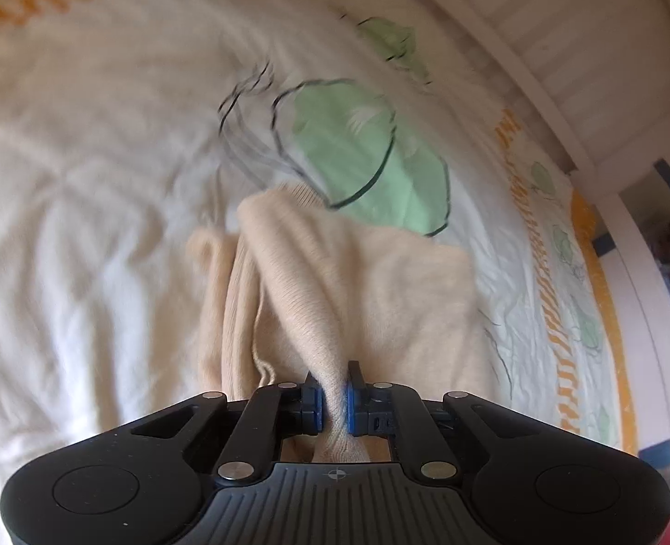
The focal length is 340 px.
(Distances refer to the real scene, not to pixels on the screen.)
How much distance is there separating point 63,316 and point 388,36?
81.9cm

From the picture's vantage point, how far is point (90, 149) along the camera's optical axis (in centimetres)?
15.8

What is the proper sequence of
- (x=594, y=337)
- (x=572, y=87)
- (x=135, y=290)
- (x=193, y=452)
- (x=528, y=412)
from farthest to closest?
1. (x=572, y=87)
2. (x=594, y=337)
3. (x=528, y=412)
4. (x=135, y=290)
5. (x=193, y=452)

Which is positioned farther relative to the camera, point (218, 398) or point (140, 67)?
point (140, 67)

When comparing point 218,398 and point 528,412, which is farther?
point 528,412

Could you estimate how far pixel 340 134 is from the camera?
344 mm

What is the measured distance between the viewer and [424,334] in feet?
0.605

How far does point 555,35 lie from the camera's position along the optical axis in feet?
2.344

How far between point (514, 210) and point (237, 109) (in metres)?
0.566

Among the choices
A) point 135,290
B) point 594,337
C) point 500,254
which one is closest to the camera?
point 135,290

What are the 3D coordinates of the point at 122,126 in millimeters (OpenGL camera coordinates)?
(-140, 99, -180)

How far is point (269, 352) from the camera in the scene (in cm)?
13.3

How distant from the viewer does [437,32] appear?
2.315ft

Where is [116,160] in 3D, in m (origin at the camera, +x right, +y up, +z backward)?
(-0.130, 0.069, -0.168)

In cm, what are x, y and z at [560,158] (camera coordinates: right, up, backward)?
(84.5, 44.2, -104.1)

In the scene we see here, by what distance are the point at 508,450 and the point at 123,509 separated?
0.080 m

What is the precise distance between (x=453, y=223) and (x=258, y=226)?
0.933 feet

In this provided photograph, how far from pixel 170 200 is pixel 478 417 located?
18.6 centimetres

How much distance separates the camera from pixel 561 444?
0.194 ft

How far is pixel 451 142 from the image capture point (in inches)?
20.99

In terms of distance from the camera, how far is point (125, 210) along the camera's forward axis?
15.8cm

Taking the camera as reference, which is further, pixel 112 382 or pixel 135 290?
pixel 135 290

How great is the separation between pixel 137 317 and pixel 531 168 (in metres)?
1.110
